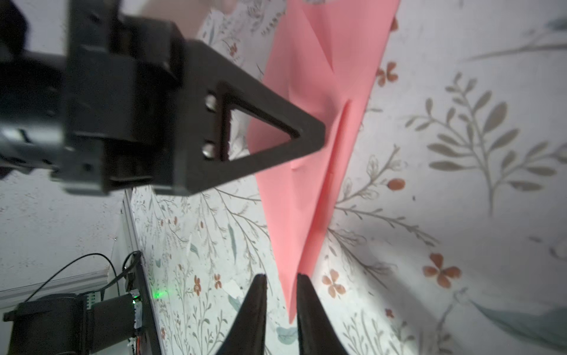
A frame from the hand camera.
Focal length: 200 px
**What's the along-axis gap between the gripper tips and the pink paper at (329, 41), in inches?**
3.6 in.

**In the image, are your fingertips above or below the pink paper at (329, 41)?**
Below.

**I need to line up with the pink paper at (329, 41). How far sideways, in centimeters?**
3.3 cm to the right.

